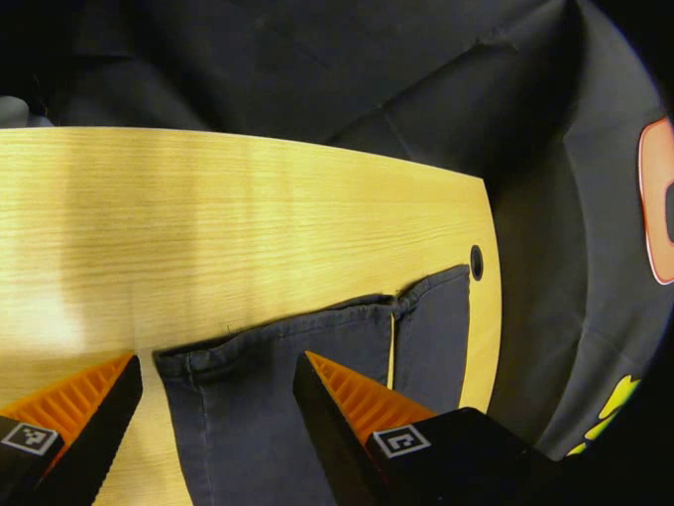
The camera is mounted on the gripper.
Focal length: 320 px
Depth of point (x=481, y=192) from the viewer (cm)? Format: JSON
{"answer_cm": 49.4}
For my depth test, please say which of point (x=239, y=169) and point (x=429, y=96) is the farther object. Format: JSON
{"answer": "point (x=429, y=96)"}
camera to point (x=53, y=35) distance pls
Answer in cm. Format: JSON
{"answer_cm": 36.5}
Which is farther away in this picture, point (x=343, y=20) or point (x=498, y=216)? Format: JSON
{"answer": "point (x=498, y=216)"}
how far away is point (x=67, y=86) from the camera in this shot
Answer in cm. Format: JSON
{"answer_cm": 53.7}
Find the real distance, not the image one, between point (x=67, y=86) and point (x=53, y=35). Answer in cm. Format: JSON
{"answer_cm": 20.9}
